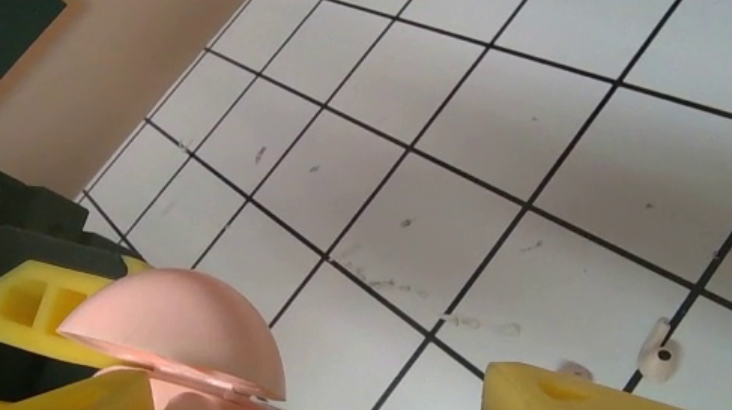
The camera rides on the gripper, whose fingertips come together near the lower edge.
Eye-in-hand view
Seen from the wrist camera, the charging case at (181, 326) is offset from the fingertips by 2.2 cm to the left.
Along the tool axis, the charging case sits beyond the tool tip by 0.9 cm.
